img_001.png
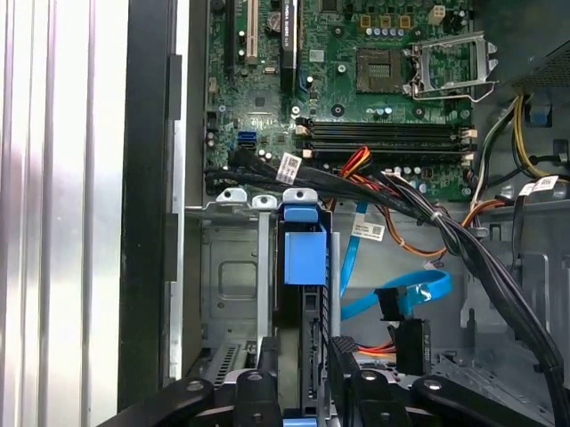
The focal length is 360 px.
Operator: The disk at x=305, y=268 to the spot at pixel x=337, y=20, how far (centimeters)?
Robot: Looks like 26.0 cm.
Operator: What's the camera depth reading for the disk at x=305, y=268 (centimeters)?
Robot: Roughly 17.6 cm.
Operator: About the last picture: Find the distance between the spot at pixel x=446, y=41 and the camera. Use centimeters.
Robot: Roughly 31.2 cm.
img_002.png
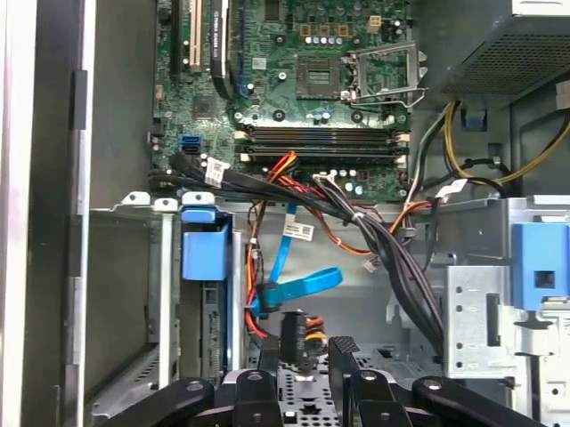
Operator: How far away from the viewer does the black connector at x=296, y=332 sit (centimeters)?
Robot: Looks like 17.0 cm.
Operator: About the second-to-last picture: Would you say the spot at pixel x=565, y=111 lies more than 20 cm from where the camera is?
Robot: Yes.
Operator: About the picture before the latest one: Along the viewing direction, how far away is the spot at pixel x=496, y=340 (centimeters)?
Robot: The camera is 29.2 cm from the spot at pixel x=496, y=340.
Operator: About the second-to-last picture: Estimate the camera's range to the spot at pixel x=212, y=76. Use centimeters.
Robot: Looks like 32.0 cm.
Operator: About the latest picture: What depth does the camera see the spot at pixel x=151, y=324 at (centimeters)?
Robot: The spot at pixel x=151, y=324 sits about 33.8 cm away.
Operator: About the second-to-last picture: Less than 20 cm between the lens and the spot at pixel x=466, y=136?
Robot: No.
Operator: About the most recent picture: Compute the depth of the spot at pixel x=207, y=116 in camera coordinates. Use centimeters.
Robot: About 33.5 cm from the camera.
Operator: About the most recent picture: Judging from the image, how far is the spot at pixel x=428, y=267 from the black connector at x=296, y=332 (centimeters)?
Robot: Best guess: 15.4 cm.
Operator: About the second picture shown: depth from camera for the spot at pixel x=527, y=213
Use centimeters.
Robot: Looks like 19.0 cm.
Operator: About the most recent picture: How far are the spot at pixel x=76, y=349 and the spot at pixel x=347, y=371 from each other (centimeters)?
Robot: Around 14.0 cm, point to point.
